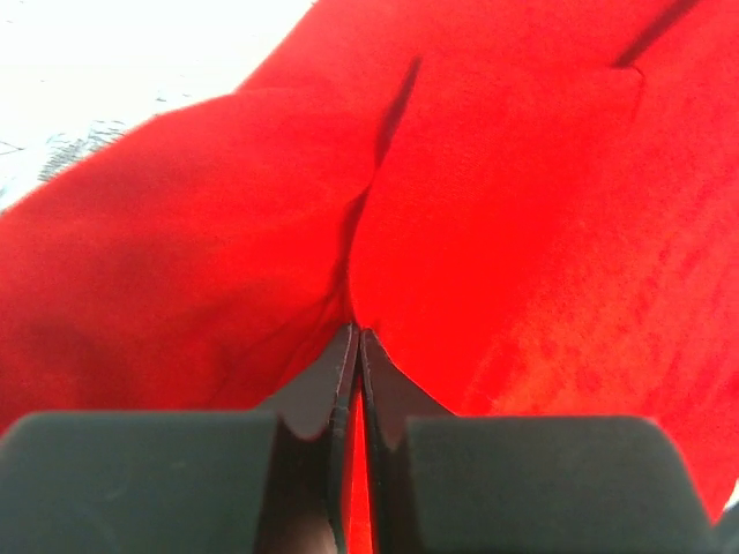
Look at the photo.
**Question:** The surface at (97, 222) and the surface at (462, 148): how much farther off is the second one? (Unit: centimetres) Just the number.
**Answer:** 3.1

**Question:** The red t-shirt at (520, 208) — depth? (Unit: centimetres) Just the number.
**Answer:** 16.6

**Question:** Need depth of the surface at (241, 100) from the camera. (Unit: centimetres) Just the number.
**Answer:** 12.0

